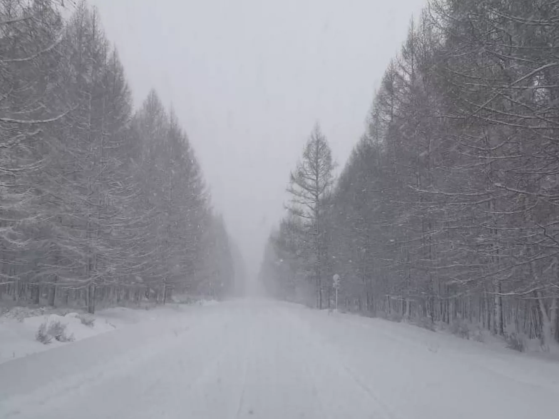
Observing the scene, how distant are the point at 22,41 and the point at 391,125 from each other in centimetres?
1769

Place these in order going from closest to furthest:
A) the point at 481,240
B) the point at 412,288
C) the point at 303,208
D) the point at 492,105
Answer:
the point at 492,105 < the point at 481,240 < the point at 412,288 < the point at 303,208

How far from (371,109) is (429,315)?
12753mm

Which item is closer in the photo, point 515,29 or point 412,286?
point 515,29

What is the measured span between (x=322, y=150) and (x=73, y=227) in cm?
2045

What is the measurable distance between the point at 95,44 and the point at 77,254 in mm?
9768

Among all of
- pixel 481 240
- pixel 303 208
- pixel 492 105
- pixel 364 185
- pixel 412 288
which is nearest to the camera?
pixel 492 105

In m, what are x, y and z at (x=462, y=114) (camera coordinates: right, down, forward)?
(3.90, -2.03, 8.97)

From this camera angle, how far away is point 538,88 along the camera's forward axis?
894 centimetres

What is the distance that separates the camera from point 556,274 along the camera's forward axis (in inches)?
425

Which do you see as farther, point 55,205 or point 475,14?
point 55,205

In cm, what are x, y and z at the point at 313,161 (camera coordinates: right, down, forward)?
(264, -387, 3292)

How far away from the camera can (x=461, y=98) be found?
8.76 metres

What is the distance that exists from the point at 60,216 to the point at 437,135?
54.1 feet

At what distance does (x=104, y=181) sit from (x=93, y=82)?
15.2 feet

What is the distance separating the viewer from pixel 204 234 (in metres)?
40.0

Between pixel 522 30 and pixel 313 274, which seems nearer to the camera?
pixel 522 30

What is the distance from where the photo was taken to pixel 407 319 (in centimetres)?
2076

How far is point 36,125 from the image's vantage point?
6.66 meters

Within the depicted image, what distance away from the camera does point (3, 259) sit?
658 inches

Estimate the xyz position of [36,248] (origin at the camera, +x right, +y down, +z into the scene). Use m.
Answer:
(-11.36, 1.83, 18.49)

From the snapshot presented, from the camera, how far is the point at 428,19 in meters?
12.6

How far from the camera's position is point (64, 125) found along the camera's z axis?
48.1 ft
